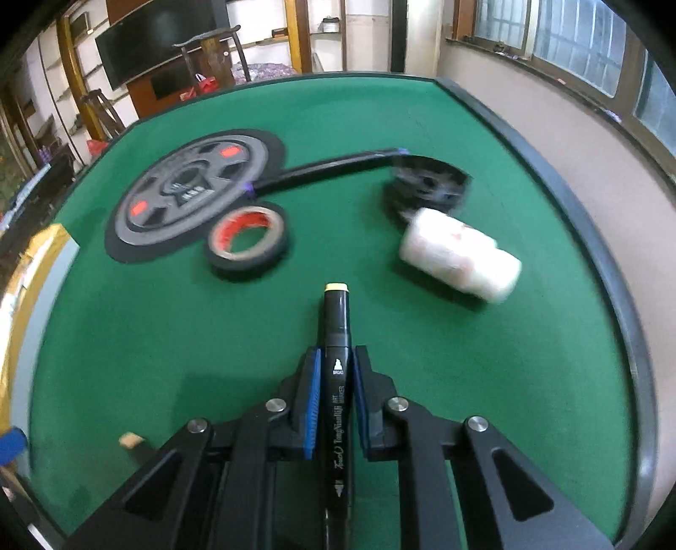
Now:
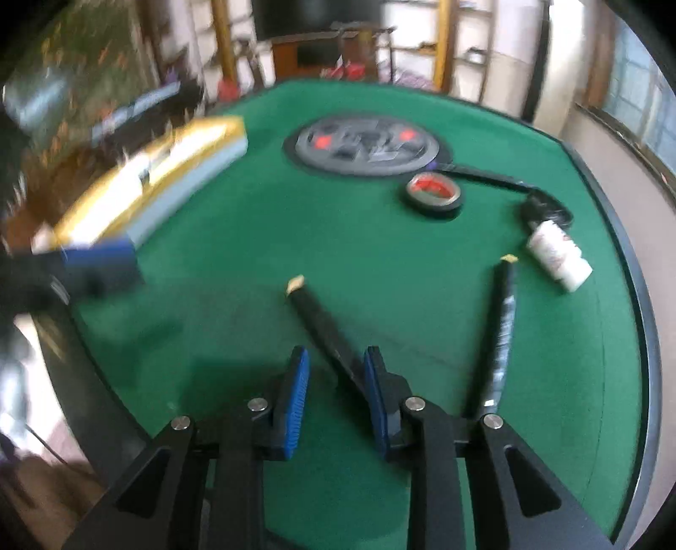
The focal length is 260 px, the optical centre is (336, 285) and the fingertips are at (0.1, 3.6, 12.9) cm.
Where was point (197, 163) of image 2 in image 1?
[35, 297]
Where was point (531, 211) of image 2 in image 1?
[398, 198]
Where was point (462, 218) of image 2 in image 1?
[298, 249]
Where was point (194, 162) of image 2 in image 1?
[32, 300]
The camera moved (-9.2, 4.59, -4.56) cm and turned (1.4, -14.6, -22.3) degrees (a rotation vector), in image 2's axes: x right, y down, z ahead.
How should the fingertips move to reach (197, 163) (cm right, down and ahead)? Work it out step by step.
Match in image 1: (35, 297)
Lens distortion: too large to triangulate
Depth by eye: about 24.4 cm
Right of the camera: about -16.0 cm
Down from the camera: about -14.0 cm
From the fingertips = (right, down, depth) - fingertips = (-16.0, -14.0, 24.4) - (0.1, 3.6, 12.9) = (-16.1, -17.6, 11.5) cm
If I closed now, would that point be between the fingertips? no
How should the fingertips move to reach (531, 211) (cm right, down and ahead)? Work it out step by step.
Match in image 1: (398, 198)
Lens distortion: too large to triangulate
Depth by eye: about 20.2 cm
Right of the camera: about 19.9 cm
Down from the camera: about -7.5 cm
From the fingertips = (right, down, depth) - fingertips = (19.9, -7.5, 20.2) - (0.1, 3.6, 12.9) = (19.8, -11.1, 7.3) cm
If I closed now, would that point be between the fingertips? no
